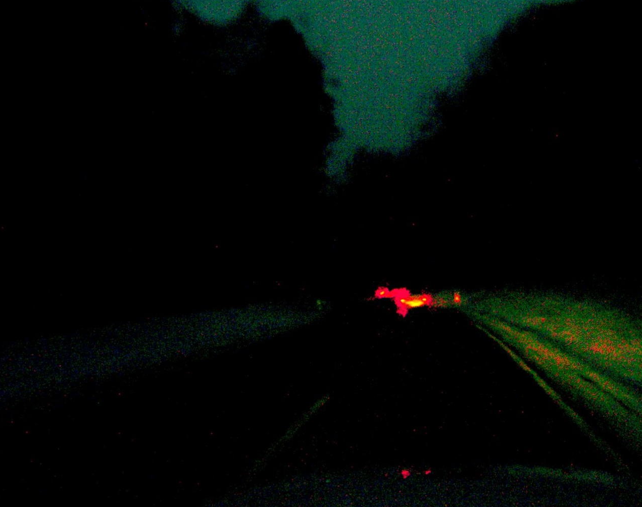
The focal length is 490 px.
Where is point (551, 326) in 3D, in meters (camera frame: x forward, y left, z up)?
(12.92, -6.46, -2.04)

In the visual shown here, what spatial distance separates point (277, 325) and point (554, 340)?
10328mm

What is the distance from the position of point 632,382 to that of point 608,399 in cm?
112

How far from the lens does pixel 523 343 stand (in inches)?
423

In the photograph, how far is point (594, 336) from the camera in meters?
9.69

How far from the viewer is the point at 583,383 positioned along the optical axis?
616 cm

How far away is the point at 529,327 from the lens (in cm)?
1347

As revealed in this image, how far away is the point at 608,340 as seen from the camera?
29.4 feet

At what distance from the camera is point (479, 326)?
15.6 m

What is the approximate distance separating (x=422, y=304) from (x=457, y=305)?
14.2 ft

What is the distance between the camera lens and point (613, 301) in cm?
1124

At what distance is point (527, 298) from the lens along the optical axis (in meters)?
20.8

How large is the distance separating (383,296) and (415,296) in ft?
59.1

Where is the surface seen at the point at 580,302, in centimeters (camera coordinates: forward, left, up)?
(1357, -775, -143)

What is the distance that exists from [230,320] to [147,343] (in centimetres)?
565

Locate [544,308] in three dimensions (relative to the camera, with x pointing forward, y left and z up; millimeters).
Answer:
(16258, -7850, -1909)

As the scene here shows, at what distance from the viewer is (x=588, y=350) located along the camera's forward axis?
889 centimetres
